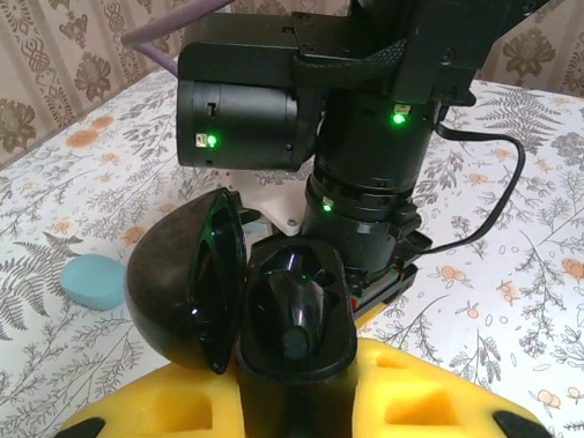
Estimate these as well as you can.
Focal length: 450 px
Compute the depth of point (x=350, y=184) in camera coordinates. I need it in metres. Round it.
The camera is 0.22 m from point (x=350, y=184).
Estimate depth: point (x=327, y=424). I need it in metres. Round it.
The camera is 0.07 m from point (x=327, y=424).
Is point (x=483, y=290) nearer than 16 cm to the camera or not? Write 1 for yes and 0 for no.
0
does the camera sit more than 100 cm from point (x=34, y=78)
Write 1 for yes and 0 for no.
0
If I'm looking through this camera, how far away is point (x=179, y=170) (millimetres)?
Point (x=179, y=170) sits about 515 mm away.
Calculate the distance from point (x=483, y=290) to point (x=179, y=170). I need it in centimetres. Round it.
Around 34 cm, point to point.
